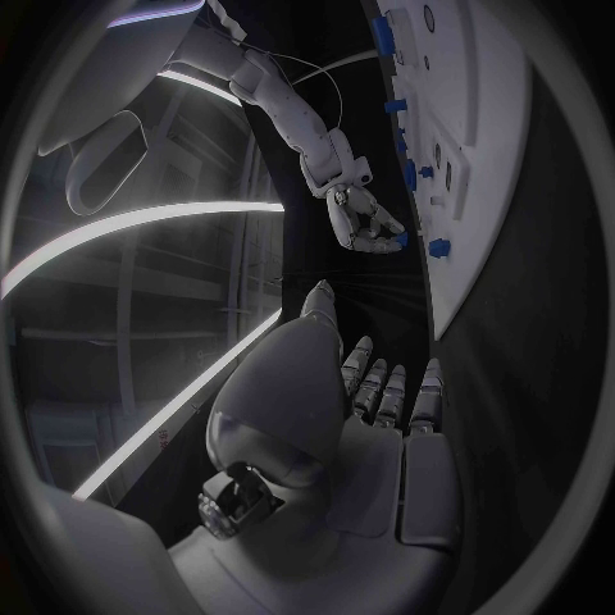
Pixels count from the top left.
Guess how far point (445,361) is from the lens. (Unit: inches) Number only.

7.2

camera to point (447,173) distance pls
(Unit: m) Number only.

0.107

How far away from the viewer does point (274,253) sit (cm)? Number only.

297.9

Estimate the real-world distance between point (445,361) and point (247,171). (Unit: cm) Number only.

347.4

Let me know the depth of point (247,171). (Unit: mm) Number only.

2682

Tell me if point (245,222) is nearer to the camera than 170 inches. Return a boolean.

true

